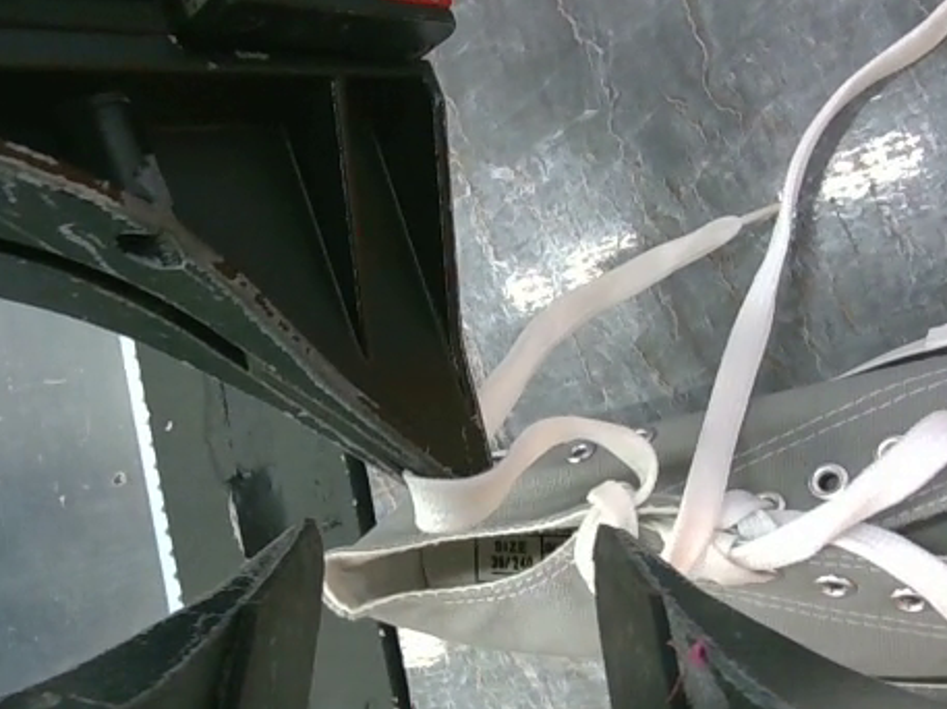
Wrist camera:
Fingertips to the shoe @ [921, 527], what's the distance? Answer in mm.

112 mm

